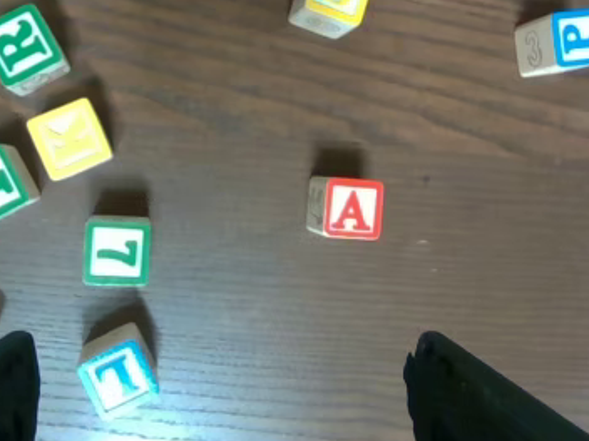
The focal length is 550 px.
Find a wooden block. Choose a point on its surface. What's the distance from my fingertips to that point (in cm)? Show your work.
Where the fingertips would meet: pixel (213, 364), depth ≈ 9.5 cm
Wooden block: pixel (117, 366), depth ≈ 25.1 cm
Ahead = object depth - fingertip depth = 25.1 - 9.5 = 15.6 cm
Right of the fingertips ≈ -4.6 cm
Down from the fingertips ≈ 5.6 cm
Total distance = √(ahead² + right² + down²) = √(15.6² + (-4.6)² + 5.6²) = 17.2 cm
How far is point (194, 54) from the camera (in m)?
0.285
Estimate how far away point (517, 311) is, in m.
0.315
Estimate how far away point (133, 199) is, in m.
0.282
